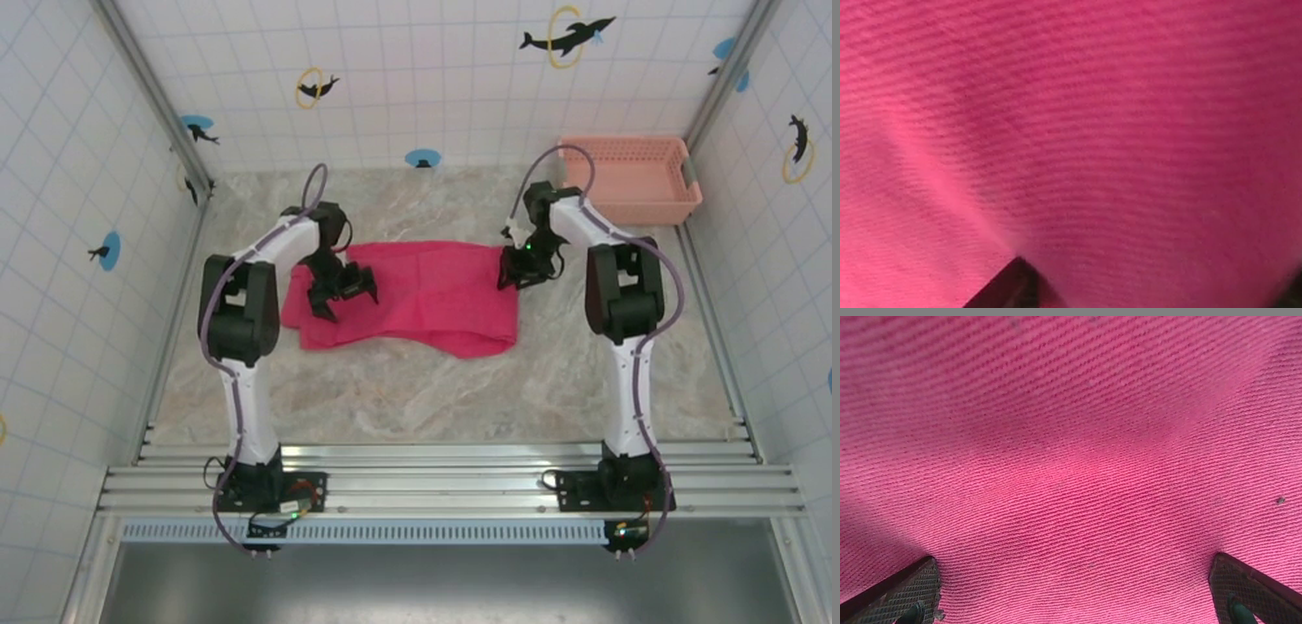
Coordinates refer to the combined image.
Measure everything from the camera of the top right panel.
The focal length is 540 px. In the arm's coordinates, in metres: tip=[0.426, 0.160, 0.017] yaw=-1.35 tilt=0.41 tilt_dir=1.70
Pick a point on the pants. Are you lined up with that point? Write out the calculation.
Pants: at (1040, 29)
Spot straight below the gripper: (1152, 283)
Error right in the picture ≈ -0.018 m
Error up in the picture ≈ 0.045 m
Picture right, in the arm's axes = (cos(yaw), sin(yaw)) = (cos(-1.35), sin(-1.35)) = (0.219, -0.976)
Picture up, in the arm's axes = (-sin(yaw), cos(yaw)) = (0.976, 0.219)
Move = error right × picture right + error up × picture up = -0.018 × (0.219, -0.976) + 0.045 × (0.976, 0.219) = (0.040, 0.027) m
New position = tip + move = (0.426, 0.160) + (0.040, 0.027) = (0.466, 0.187) m
Distance to move = √(0.040² + 0.027²) = 0.048 m
Lined up (within 0.02 m)? 0.048 ≥ 0.02, so no
